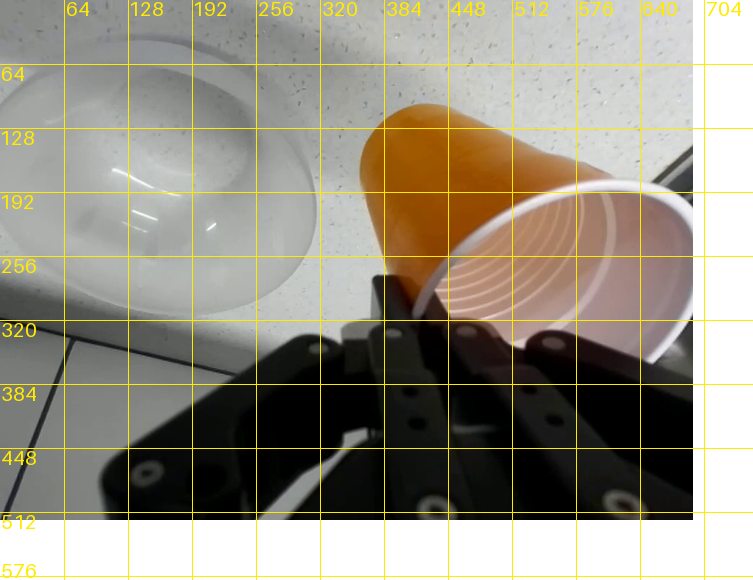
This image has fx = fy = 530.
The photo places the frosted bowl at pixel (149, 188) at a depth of 16 in.
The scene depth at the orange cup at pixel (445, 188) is 7 in.
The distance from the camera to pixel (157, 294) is 16 in.
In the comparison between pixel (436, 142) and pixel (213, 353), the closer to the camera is pixel (436, 142).
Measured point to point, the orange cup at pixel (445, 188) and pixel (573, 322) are 3 in apart.
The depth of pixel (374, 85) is 14 in.
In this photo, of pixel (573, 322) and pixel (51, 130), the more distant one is pixel (51, 130).
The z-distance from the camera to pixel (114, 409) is 20 in.
